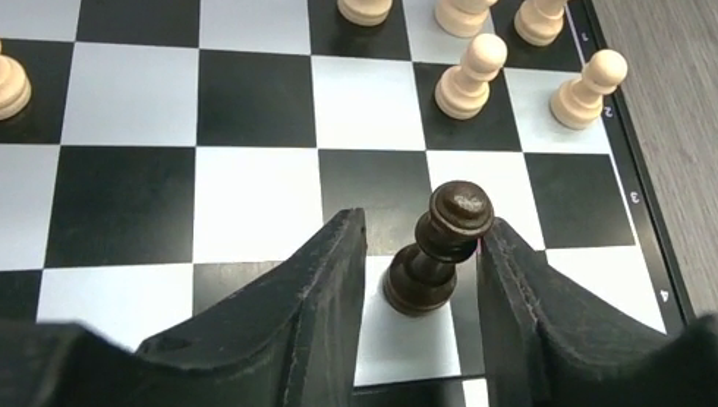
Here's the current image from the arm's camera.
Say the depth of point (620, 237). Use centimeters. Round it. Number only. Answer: 19
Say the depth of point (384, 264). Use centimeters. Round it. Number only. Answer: 17
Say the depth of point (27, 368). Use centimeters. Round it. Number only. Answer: 4
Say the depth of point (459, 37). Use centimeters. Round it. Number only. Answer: 20
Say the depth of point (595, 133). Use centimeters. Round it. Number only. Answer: 20
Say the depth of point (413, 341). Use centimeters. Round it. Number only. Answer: 16
